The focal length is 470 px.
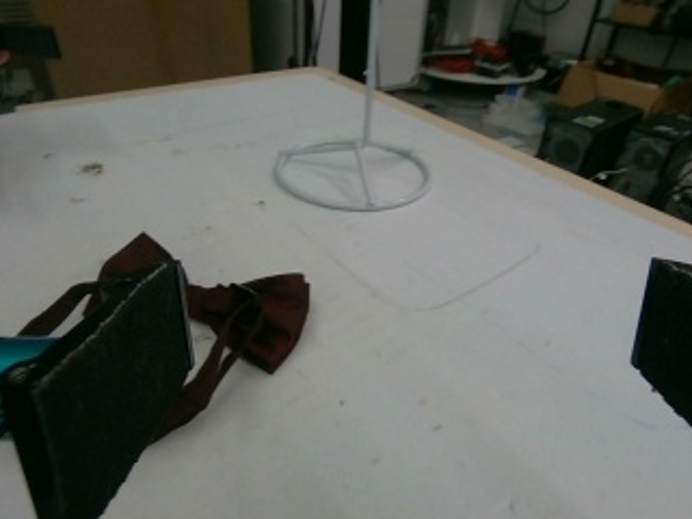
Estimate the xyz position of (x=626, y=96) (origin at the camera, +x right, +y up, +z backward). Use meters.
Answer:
(1.318, 0.769, -2.153)

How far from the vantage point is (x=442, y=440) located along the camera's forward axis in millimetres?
204

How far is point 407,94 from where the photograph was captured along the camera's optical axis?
2.795m

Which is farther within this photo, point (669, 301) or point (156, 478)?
point (156, 478)

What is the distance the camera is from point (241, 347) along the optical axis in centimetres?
22.5

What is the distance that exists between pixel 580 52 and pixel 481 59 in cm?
67.4

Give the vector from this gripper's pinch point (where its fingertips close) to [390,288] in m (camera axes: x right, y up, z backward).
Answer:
(0.015, -0.011, -0.175)

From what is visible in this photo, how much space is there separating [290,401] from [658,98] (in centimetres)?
247.1

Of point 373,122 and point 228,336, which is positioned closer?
point 228,336

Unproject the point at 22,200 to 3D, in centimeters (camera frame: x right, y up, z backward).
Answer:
(-24.1, 4.5, -35.7)

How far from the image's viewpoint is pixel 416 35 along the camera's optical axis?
2401 millimetres

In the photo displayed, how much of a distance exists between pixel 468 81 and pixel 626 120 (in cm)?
134.1

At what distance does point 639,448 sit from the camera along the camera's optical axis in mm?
203

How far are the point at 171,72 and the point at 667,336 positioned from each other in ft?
6.726

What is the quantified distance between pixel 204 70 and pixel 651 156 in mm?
1671

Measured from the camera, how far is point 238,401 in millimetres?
218

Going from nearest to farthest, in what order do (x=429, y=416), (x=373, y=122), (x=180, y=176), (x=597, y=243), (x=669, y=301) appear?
1. (x=669, y=301)
2. (x=429, y=416)
3. (x=597, y=243)
4. (x=180, y=176)
5. (x=373, y=122)

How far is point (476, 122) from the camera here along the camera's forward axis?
2467 mm

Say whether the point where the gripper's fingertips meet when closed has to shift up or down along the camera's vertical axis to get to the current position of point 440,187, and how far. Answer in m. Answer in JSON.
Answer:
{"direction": "up", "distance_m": 0.069}

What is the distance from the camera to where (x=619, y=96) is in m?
2.186

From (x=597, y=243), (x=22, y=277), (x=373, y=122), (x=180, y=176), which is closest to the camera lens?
(x=22, y=277)

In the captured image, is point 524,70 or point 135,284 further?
point 524,70

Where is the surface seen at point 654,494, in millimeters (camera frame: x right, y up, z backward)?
(126, -96, -186)

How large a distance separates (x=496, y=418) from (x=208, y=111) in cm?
45.4

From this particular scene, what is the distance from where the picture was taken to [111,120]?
19.54 inches

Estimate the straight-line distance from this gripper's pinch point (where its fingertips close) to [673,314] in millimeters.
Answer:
56

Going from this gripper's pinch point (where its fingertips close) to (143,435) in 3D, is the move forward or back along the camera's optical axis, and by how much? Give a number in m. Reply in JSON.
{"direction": "back", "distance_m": 0.037}
